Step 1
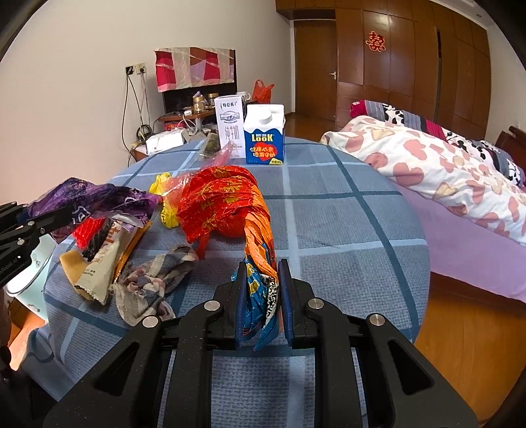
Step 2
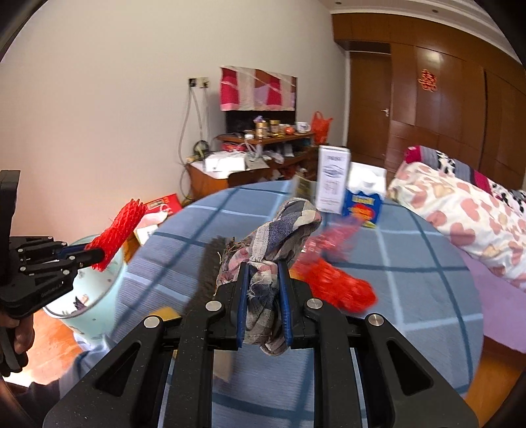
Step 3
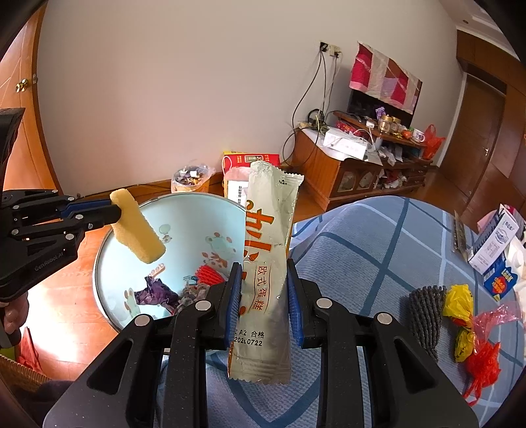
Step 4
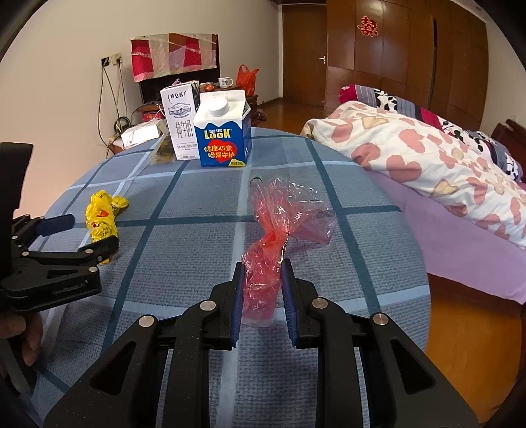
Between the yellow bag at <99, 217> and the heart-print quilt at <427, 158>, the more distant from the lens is the heart-print quilt.
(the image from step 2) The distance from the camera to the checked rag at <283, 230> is twelve centimetres.
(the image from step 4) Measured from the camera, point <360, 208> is twenty-one centimetres away.
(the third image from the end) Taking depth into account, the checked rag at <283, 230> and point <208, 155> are one hundred forty-one centimetres apart.
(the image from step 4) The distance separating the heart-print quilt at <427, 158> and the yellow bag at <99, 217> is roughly seventy-six centimetres.
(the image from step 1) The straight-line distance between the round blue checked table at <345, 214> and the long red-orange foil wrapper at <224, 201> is seventeen centimetres.
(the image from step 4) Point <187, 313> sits seven centimetres from the camera.
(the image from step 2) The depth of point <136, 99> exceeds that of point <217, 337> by ninety-five centimetres.
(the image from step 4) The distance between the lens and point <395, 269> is fifteen centimetres.
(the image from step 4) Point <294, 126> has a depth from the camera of two hundred thirty-six centimetres.
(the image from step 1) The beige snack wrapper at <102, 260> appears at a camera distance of sixteen centimetres.
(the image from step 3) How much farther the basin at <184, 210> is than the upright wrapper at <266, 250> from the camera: eighteen centimetres.
